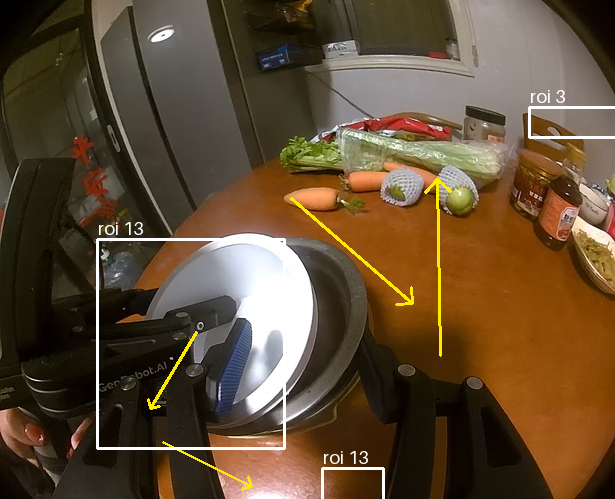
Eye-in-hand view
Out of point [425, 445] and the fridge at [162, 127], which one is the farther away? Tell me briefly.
My answer is the fridge at [162, 127].

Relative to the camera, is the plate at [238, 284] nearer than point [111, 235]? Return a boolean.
true

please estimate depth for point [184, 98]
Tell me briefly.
About 686 millimetres.

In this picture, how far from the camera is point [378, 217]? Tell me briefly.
Roughly 300 millimetres.

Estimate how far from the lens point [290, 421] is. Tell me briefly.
It's 85 millimetres away.

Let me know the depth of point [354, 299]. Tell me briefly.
117 millimetres from the camera.

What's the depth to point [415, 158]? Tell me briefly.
Roughly 303 millimetres from the viewpoint.

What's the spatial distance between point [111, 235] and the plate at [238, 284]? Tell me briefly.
Estimated: 1637 millimetres.

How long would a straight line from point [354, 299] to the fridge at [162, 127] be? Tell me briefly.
Roughly 1218 millimetres.

